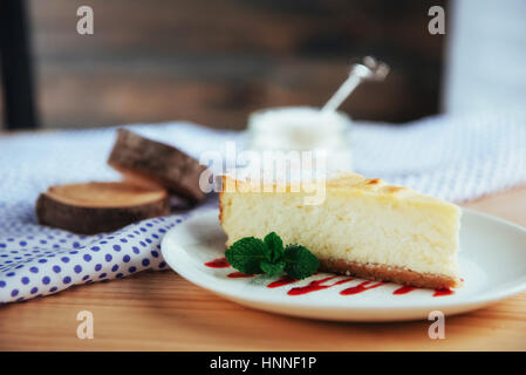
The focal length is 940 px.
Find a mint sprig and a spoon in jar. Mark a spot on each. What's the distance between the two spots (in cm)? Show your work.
Mint sprig: pixel (271, 257), depth ≈ 40.3 cm
Spoon in jar: pixel (356, 79), depth ≈ 61.7 cm
Gap across the image ≈ 11.7 cm
Depth gap = 61.7 − 40.3 = 21.4 cm
Straight-line distance = √(gap across the image² + depth gap²) = √(11.7² + 21.4²) = 24.4 cm
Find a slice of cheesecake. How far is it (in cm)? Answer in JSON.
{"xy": [353, 227], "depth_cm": 41.8}
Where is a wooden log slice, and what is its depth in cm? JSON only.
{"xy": [100, 206], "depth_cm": 47.5}
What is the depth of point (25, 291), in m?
0.39
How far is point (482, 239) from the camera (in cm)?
43.6
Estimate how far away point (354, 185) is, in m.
0.42
